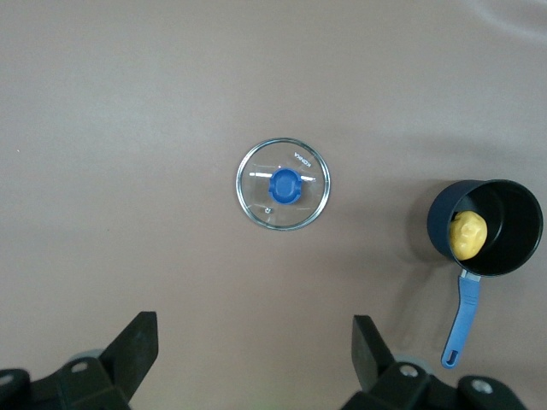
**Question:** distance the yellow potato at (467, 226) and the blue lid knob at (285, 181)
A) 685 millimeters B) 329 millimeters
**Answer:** B) 329 millimeters

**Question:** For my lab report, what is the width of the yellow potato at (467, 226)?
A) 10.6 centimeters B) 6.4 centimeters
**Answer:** B) 6.4 centimeters

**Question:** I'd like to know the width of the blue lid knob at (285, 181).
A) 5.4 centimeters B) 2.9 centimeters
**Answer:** A) 5.4 centimeters

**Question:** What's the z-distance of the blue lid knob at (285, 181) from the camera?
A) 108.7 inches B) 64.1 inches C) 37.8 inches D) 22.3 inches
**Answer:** D) 22.3 inches

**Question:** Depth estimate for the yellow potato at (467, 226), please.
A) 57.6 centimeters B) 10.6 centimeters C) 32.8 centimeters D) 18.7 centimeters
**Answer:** A) 57.6 centimeters

